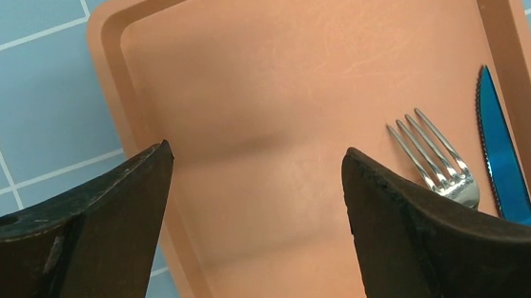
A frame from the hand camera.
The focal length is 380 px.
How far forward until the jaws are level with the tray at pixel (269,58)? The tray at pixel (269,58): 0.089 meters.
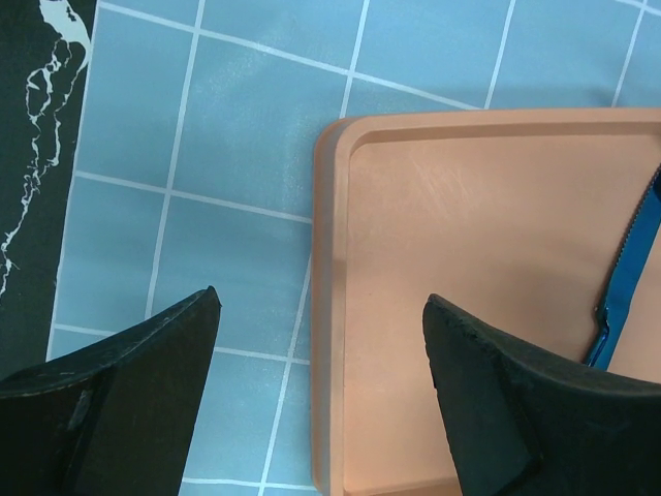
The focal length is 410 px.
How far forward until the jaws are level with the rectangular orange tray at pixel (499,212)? The rectangular orange tray at pixel (499,212): 0.081 meters.
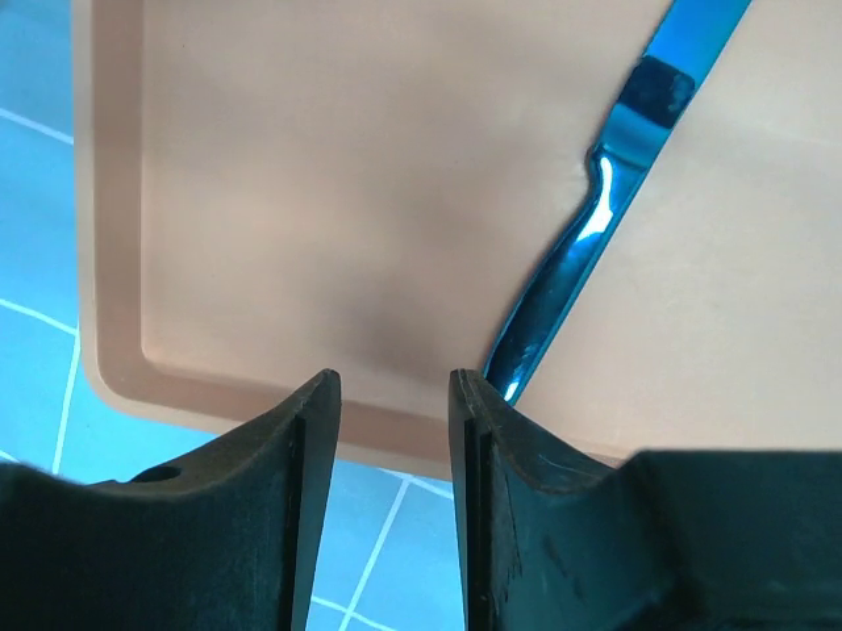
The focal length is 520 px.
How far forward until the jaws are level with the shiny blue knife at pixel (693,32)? The shiny blue knife at pixel (693,32): 0.077 meters.
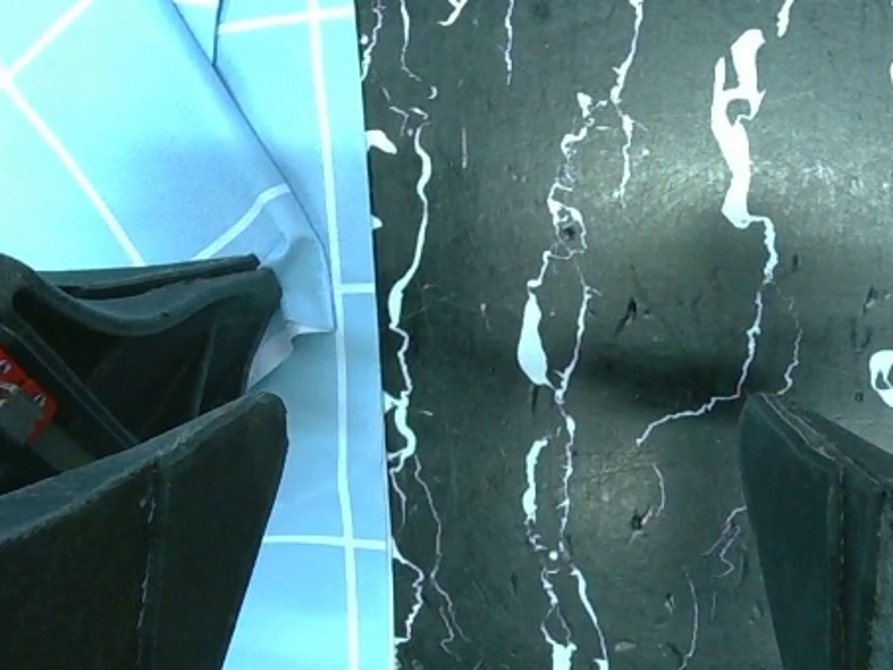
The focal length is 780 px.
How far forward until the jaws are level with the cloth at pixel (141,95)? The cloth at pixel (141,95): 0.127 meters.
